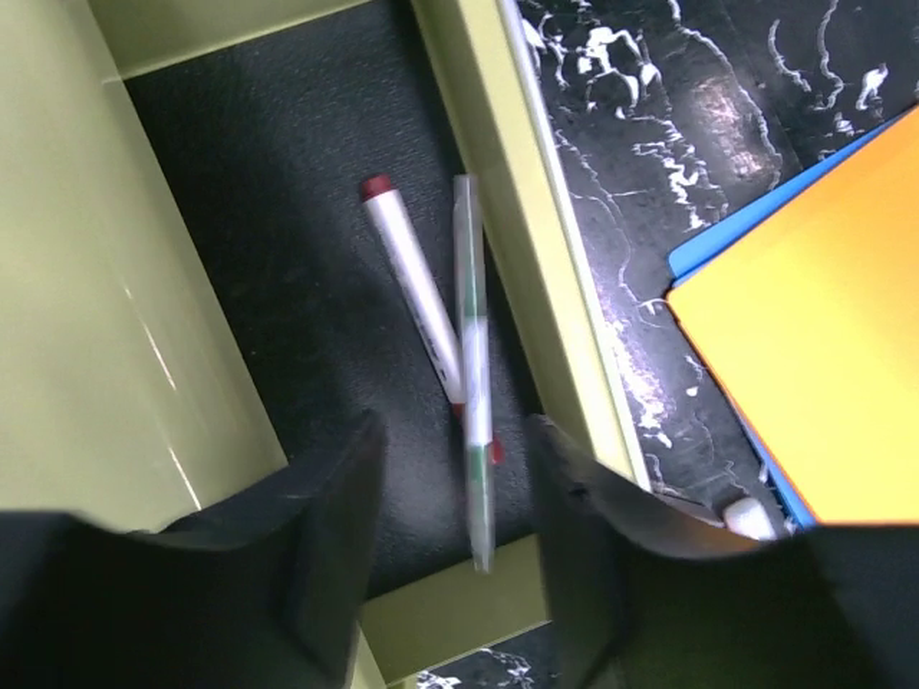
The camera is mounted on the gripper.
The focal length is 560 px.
Compared with panning left, does panning the camera right carry less or more chance of the glossy olive-green open box at 117,287 blocking the middle of the view? less
Would lifting the glossy olive-green open box at 117,287 straight up in the picture leave it on the left side of the image? yes
